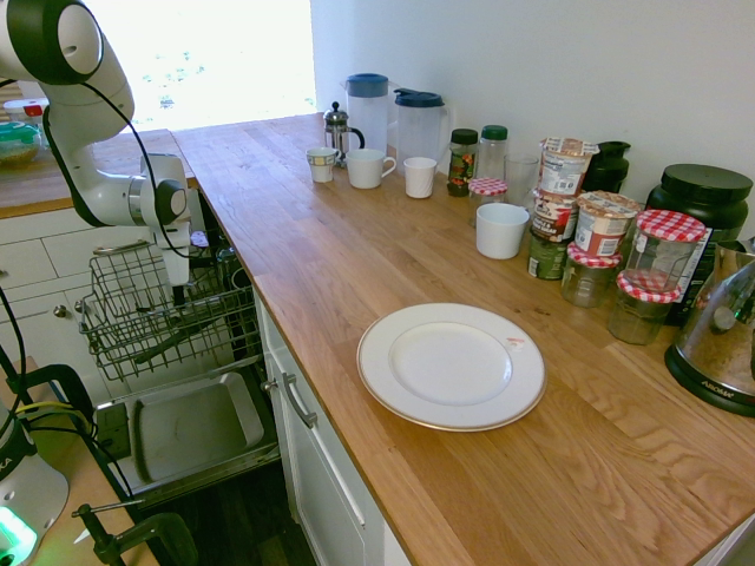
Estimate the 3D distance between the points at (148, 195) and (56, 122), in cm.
18.4
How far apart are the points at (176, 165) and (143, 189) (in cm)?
11.0
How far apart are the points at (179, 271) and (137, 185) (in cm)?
18.9
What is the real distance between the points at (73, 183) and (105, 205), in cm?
5.9
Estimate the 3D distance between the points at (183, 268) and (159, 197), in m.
0.161
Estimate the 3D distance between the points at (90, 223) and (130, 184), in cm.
11.2
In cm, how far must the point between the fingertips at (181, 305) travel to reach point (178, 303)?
1.7
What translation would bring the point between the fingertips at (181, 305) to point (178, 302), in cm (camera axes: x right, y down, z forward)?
0.2, -0.9, -1.7
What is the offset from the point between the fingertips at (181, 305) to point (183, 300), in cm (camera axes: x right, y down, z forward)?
1.2, -1.4, -1.5
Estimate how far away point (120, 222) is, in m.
0.845
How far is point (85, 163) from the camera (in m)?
0.776
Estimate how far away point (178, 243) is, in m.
0.917
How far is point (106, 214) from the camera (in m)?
0.828
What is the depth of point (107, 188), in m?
0.820
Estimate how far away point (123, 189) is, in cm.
82.1
